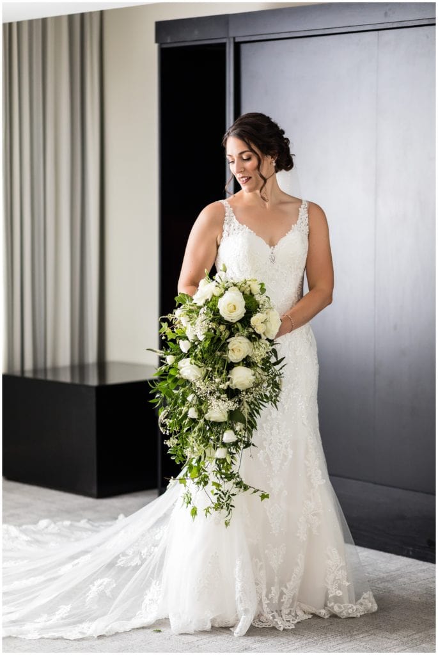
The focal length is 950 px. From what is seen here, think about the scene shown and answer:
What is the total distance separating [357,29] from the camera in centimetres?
450

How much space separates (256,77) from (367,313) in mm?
1393

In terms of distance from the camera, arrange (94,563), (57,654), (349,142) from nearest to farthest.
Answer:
(57,654)
(94,563)
(349,142)

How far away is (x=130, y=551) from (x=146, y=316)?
9.38 ft

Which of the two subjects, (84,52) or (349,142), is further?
(84,52)

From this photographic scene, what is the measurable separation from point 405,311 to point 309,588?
1.46 meters

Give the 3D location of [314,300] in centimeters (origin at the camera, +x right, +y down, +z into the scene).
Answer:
(37, -11, 371)

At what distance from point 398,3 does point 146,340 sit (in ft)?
9.72

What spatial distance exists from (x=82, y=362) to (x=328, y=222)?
8.35ft

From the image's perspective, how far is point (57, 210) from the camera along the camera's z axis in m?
6.48

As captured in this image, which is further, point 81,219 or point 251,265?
point 81,219

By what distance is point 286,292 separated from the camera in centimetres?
374

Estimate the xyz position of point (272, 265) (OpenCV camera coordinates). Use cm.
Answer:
(21, -24, 373)

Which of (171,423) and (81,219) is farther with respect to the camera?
(81,219)

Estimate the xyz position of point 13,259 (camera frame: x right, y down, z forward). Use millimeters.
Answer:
(-1359, -449, 6270)

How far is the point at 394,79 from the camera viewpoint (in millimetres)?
4430

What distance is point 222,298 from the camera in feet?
10.5

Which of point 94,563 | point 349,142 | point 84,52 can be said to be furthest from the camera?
point 84,52

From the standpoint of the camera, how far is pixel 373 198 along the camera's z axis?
4.56 m

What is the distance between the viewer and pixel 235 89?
16.4 ft

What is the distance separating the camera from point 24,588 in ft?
12.4

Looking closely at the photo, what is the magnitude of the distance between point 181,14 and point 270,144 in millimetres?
2683

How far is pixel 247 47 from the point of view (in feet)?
16.3
